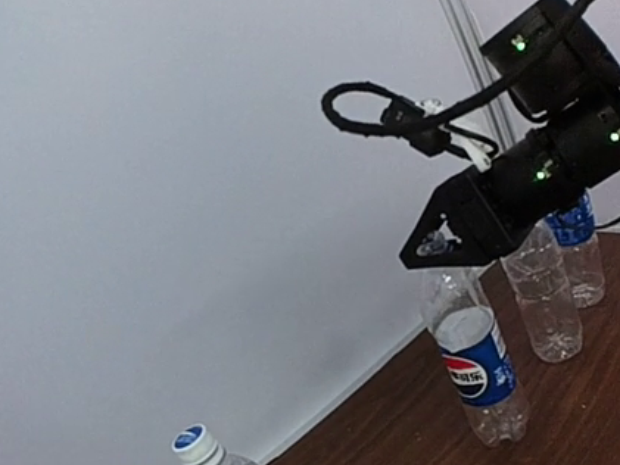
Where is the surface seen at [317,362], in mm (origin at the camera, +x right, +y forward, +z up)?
(9, 656, -177)

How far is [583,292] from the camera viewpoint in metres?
0.56

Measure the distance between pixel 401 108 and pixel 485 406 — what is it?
278mm

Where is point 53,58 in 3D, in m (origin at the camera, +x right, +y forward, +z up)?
(-0.282, 0.475, 0.195)

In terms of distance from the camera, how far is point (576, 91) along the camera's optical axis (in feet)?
0.89

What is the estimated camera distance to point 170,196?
0.55 m

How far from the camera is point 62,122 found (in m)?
0.49

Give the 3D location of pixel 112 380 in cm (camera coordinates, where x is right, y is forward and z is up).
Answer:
(-22.7, 51.7, -16.5)

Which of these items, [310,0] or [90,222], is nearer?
[90,222]

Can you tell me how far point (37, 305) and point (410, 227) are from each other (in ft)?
1.71

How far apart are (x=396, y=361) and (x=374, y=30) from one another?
48.3 centimetres

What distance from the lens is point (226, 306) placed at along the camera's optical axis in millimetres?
589

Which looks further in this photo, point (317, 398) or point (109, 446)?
point (317, 398)

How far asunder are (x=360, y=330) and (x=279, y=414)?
6.51 inches

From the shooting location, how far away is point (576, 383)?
0.46 m

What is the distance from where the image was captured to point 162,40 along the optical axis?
0.54 meters

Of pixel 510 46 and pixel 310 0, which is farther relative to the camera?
pixel 310 0

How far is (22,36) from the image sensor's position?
0.46 metres

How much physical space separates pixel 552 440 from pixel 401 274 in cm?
36.0

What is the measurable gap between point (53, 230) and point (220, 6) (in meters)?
0.33

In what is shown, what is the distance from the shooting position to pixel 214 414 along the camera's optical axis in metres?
0.58

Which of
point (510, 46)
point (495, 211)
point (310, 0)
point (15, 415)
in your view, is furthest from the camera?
point (310, 0)

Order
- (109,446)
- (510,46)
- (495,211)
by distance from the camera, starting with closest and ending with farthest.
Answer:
1. (510,46)
2. (495,211)
3. (109,446)
